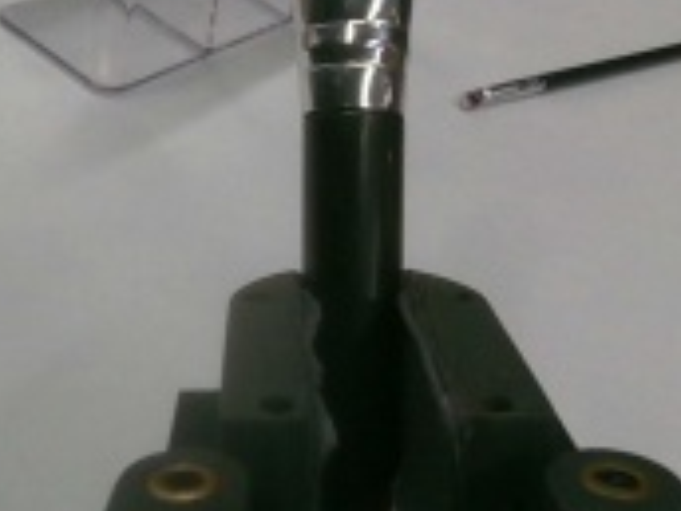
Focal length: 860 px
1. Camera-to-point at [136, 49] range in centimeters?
25.1
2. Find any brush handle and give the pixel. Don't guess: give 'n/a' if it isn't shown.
[350, 275]
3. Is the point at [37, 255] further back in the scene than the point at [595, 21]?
No.
